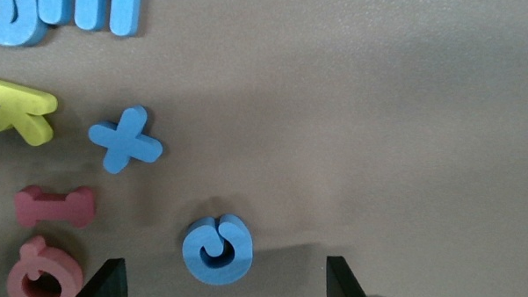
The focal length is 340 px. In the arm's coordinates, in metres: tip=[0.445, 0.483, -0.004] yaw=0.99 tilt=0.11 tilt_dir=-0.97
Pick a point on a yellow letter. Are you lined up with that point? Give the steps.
Yellow letter: at (14, 108)
Going straight down, the gripper lands at: (226, 264)
Offset right in the picture ~ -0.083 m
Offset up in the picture ~ 0.077 m
Picture right, in the arm's axes = (cos(yaw), sin(yaw)) = (cos(0.99), sin(0.99)) = (0.549, 0.836)
Picture up, in the arm's axes = (-sin(yaw), cos(yaw)) = (-0.836, 0.549)
Move = offset right * picture right + offset up * picture up = -0.083 * (0.549, 0.836) + 0.077 * (-0.836, 0.549) = (-0.110, -0.027) m
Target = tip + move = (0.445, 0.483) + (-0.110, -0.027) = (0.335, 0.456) m
Length of the move = sqrt((-0.110)**2 + (-0.027)**2) = 0.113 m
Lined up (within 0.02 m)? 0.113 >= 0.02, so no
